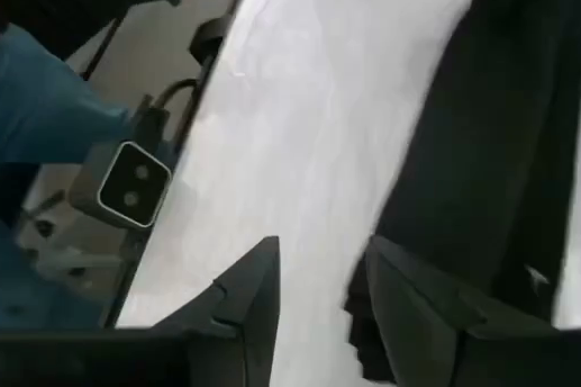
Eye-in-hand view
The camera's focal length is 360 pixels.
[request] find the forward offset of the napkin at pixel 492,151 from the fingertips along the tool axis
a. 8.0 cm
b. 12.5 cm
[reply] a
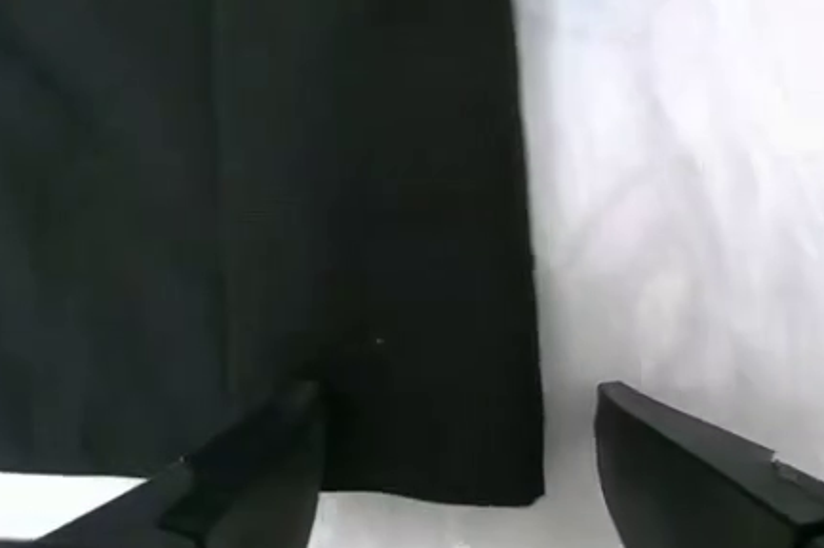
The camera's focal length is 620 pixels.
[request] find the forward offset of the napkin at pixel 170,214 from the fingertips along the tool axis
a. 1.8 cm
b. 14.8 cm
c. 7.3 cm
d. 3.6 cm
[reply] d
